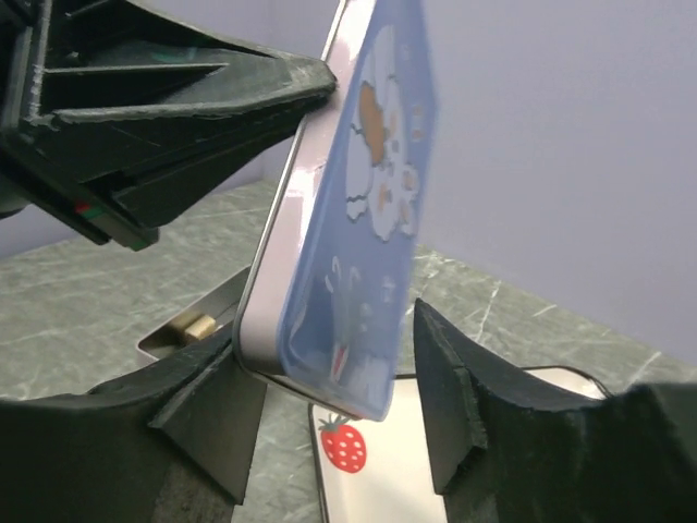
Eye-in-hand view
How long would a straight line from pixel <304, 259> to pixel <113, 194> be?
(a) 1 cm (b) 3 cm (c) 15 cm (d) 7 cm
d

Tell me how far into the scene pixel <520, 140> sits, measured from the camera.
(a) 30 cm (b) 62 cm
b

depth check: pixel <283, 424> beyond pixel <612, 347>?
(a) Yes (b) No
b

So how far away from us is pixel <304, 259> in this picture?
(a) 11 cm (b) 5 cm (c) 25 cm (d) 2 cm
a

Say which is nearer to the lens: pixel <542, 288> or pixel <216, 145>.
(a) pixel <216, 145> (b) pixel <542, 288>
a

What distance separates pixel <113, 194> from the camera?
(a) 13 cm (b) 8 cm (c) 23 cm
a

